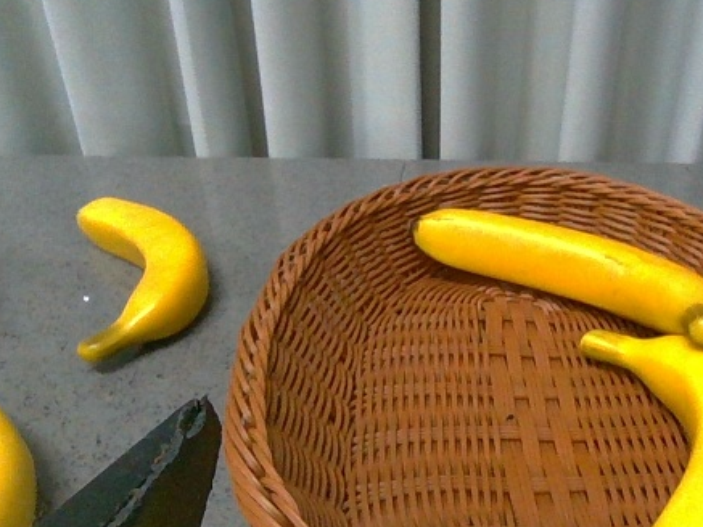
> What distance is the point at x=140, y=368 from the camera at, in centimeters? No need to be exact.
37 centimeters
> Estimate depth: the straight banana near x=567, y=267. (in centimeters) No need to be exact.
36 centimeters
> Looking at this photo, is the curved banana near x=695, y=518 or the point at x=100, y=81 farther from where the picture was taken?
The point at x=100, y=81
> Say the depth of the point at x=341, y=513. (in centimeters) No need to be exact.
26 centimeters
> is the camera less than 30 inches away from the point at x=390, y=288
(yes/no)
Yes
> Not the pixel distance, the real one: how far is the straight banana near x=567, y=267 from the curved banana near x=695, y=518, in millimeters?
174 millimeters
